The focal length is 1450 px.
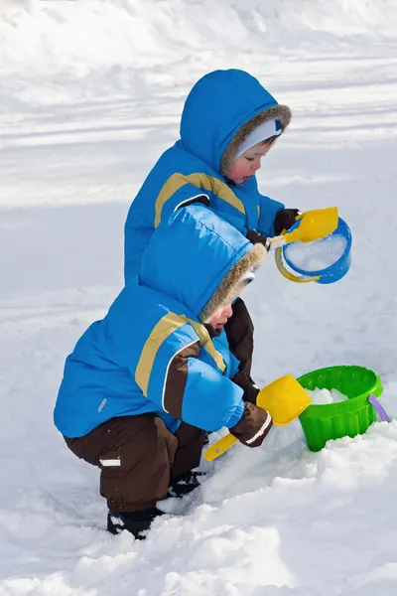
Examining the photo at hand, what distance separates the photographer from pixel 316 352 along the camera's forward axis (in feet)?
21.3

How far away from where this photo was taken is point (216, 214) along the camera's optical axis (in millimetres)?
4733

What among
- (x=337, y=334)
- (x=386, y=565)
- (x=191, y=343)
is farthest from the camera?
(x=337, y=334)

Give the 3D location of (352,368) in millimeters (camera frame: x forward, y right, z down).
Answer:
(5080, 540, 245)

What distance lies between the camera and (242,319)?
5.42 m

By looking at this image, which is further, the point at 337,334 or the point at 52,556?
the point at 337,334

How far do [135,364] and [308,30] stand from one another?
2384 centimetres

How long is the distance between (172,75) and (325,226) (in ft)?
43.9

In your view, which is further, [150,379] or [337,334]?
[337,334]

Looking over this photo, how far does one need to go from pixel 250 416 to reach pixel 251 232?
2.50 ft

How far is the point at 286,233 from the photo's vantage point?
205 inches

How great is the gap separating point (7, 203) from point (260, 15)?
57.3ft

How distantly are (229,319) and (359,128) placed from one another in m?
7.60

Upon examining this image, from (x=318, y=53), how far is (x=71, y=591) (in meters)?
19.9

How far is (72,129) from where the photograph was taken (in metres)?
13.7

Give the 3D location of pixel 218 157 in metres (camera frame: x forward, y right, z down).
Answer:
(5.12, 0.07, -0.49)

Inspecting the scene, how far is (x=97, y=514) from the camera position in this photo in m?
4.86

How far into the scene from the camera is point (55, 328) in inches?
276

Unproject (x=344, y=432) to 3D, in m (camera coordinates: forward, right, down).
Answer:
(4.53, 0.46, 0.42)

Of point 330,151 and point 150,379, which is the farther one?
point 330,151

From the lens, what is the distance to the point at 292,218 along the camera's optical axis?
5625 millimetres

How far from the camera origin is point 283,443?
4.96 metres

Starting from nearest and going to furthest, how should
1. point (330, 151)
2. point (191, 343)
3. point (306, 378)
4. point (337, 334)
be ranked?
point (191, 343)
point (306, 378)
point (337, 334)
point (330, 151)
